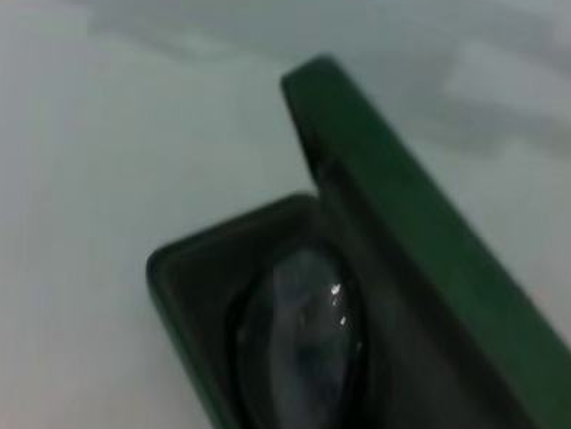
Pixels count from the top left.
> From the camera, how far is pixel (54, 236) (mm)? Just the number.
291
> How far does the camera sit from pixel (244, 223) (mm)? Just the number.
292
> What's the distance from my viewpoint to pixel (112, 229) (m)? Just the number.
0.294
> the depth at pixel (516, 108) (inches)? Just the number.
13.3
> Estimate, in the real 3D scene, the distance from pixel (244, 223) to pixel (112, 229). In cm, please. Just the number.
4.4
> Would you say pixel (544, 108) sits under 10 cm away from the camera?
No.
